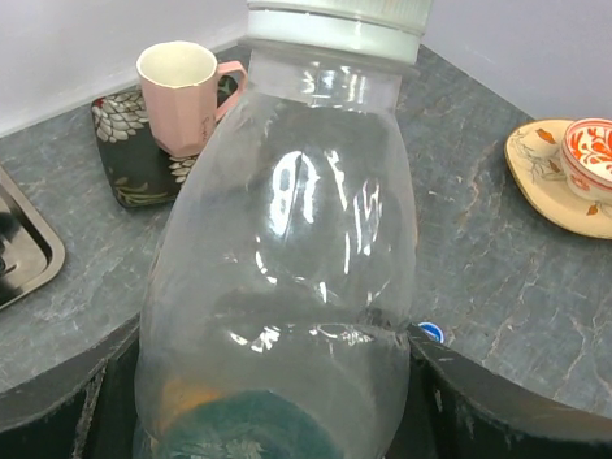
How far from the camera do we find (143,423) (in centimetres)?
9.4

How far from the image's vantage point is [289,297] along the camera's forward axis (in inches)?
3.15

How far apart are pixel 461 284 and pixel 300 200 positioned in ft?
1.655

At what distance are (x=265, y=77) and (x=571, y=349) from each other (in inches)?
20.92

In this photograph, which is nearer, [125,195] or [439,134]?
[125,195]

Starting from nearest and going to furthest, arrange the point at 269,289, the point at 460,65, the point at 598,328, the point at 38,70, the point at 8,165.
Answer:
1. the point at 269,289
2. the point at 598,328
3. the point at 8,165
4. the point at 38,70
5. the point at 460,65

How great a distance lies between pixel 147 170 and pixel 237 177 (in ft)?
1.761

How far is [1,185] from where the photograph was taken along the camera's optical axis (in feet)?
1.807

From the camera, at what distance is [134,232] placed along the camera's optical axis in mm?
546

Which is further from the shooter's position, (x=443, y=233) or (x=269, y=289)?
(x=443, y=233)

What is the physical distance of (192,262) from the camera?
8.5cm

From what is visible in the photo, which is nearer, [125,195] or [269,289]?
[269,289]

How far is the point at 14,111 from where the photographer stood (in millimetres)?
631

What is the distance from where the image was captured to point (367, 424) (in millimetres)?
85

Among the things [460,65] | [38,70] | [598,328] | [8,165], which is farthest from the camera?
[460,65]

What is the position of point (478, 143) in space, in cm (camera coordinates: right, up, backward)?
(23.0, 11.4, -69.8)

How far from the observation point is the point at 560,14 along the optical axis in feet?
2.307

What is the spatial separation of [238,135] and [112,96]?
61.9 cm

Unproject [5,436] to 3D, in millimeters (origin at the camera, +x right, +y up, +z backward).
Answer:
(-36, -25, -57)

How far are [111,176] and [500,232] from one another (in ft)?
1.485

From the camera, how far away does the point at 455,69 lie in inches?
31.44

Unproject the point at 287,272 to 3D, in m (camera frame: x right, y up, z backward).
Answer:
(-0.003, -0.007, -0.080)
